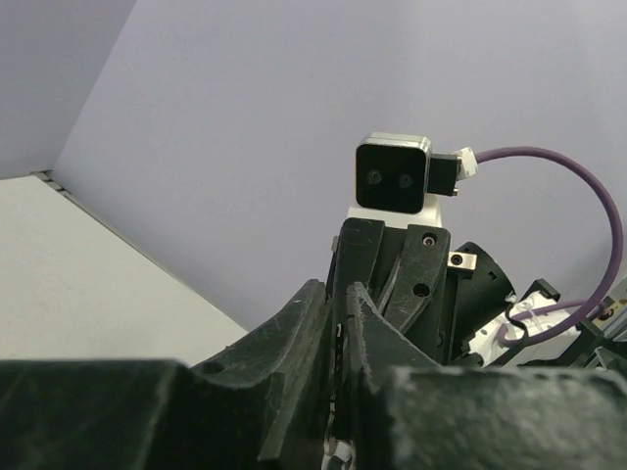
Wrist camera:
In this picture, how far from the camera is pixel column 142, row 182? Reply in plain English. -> Pixel column 142, row 182 appears at a camera distance of 34.4 inches.
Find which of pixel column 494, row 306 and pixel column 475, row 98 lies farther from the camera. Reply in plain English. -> Between pixel column 494, row 306 and pixel column 475, row 98, the more distant from the lens is pixel column 475, row 98.
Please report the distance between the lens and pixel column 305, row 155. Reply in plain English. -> From where the picture was taken, pixel column 305, row 155 is about 31.1 inches away.
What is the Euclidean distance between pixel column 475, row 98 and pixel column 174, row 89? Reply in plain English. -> The Euclidean distance from pixel column 475, row 98 to pixel column 174, row 89 measures 21.8 inches.
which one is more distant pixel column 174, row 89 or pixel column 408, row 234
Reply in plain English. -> Between pixel column 174, row 89 and pixel column 408, row 234, the more distant from the lens is pixel column 174, row 89.
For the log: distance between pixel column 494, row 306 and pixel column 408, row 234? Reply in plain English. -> The estimated distance from pixel column 408, row 234 to pixel column 494, row 306 is 4.7 inches.
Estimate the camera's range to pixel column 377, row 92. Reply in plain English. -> Pixel column 377, row 92 lies at roughly 29.7 inches from the camera.
